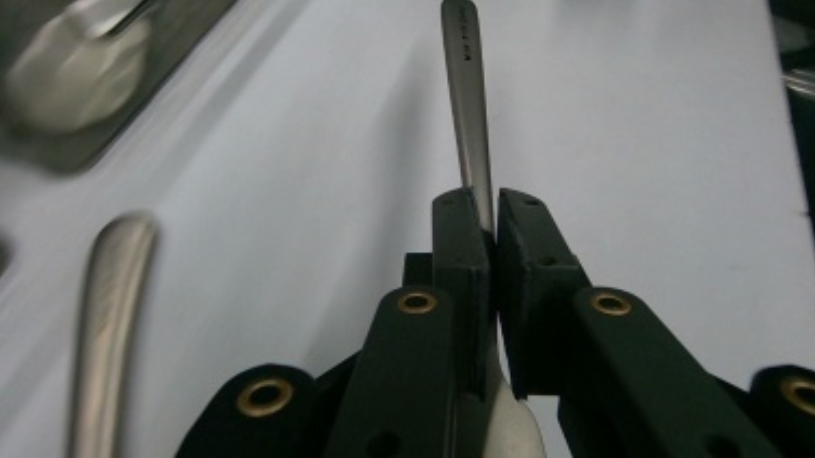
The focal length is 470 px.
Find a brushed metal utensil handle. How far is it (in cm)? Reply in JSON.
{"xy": [124, 247], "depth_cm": 14.6}
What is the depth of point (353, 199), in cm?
17.0
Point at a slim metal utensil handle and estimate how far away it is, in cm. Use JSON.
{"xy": [457, 9], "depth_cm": 15.1}
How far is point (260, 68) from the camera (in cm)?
19.9
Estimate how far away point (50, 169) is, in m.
0.162
